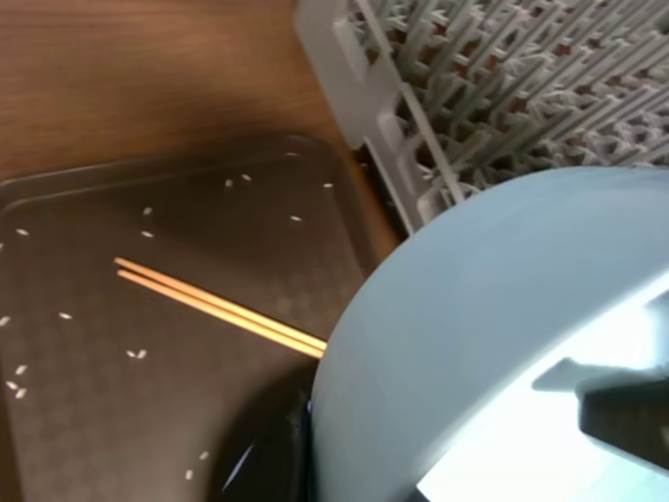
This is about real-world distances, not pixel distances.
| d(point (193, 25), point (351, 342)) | 16.8 inches. |
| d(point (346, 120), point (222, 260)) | 6.8 inches. |
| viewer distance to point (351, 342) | 3.2 inches. |
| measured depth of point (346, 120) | 16.4 inches. |
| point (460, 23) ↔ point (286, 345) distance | 15.3 inches. |
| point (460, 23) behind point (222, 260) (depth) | 5.2 inches. |
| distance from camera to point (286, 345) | 13.9 inches. |
